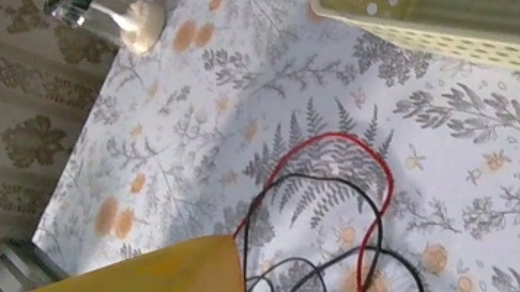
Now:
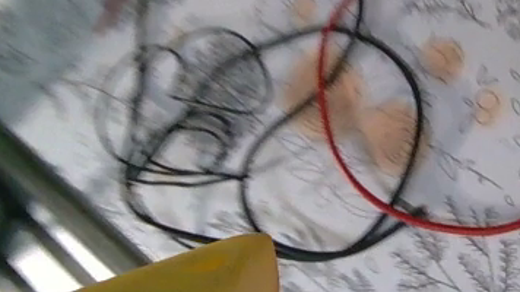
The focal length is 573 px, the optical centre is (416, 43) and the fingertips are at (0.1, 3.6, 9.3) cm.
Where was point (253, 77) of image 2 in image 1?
[318, 290]
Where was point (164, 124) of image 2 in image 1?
out of view
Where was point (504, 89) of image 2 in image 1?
[474, 275]
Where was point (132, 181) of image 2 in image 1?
out of view
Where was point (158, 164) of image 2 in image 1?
out of view
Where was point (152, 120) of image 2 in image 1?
out of view
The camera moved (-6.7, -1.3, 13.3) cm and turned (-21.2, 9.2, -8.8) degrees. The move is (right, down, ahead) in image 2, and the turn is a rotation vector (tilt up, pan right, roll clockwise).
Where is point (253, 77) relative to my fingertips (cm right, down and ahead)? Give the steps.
In image 1: (318, 290)
Lens distortion: small
Corrected for the turn = (318, 290) rotated by (21.2, -9.2, 8.8) degrees = (211, 46)
Disparity in x = 211 - 253 = -42 px
Pixels from centre = 211 - 416 = -205 px
Depth = (focal length × move right - pixels from centre × move ahead) / disparity = (573 × (-6.7) - (-205) × 13.3) / (-42) = (-3839.1 - (-2726.5)) / (-42) = -1112.6 / (-42) = 26.5 cm
Right of the camera = (x - centre x) × depth / focal length = (253 - 416) × 26.5 / 573 = -7.5 cm
Down from the camera = (y - centre y) × depth / focal length = (77 - 43) × 26.5 / 573 = 1.6 cm
From the fingertips = (right, down, depth) - fingertips = (-7.5, 1.6, 26.5) - (0.1, 3.6, 9.3) = (-7.6, -2.0, 17.2) cm
Between the fingers? no
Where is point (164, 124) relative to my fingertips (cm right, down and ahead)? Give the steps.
In image 1: out of view, so can't triangulate
Depth by eye ≈ 28.9 cm
Right of the camera = (x - centre x) × depth / focal length = (164 - 416) × 28.9 / 573 = -12.7 cm
Down from the camera = (y - centre y) × depth / focal length = (124 - 43) × 28.9 / 573 = 4.1 cm
From the fingertips = (right, down, depth) - fingertips = (-12.7, 4.1, 28.9) - (0.1, 3.6, 9.3) = (-12.8, 0.5, 19.6) cm
Between the fingers? no
